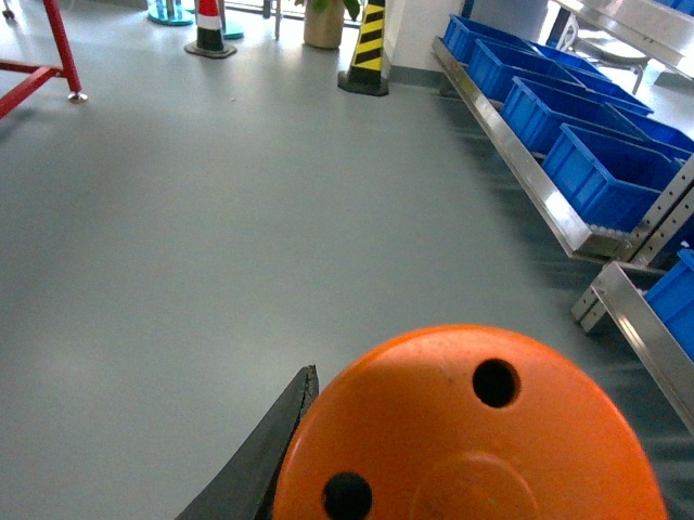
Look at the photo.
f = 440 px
lens-to-orange cap seen at (472, 432) distance - 0.07m.
depth to point (492, 316) - 1.54m.
which nearer point (475, 54) vs point (440, 375) - Point (440, 375).
distance from camera to point (527, 118) - 1.75m.
